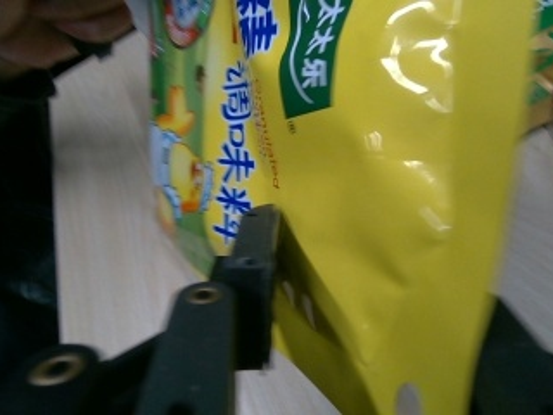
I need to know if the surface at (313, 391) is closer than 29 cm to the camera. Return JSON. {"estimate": true}
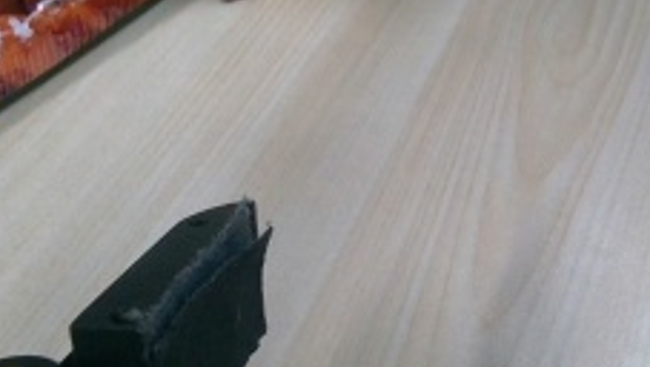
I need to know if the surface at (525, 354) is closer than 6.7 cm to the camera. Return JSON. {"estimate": false}
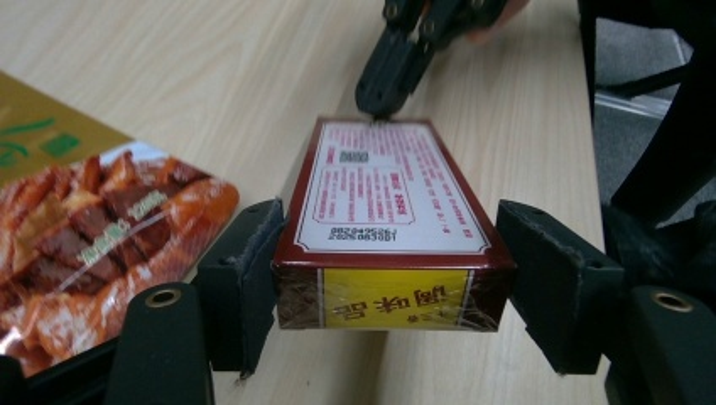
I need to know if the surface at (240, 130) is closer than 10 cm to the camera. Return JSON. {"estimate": false}
